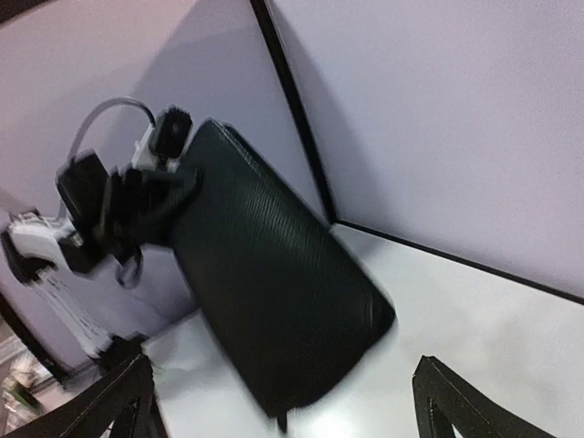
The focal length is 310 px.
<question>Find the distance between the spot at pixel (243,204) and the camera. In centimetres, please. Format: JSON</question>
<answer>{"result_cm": 18.8}</answer>
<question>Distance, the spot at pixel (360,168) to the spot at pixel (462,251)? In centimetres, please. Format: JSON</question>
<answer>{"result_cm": 35.5}</answer>
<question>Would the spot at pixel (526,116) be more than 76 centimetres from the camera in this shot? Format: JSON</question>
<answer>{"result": false}</answer>
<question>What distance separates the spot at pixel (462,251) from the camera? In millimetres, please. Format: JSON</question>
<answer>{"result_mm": 659}</answer>
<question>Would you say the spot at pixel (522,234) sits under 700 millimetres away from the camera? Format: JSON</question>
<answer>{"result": true}</answer>
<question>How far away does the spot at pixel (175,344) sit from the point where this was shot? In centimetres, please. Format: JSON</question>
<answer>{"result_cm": 71.8}</answer>
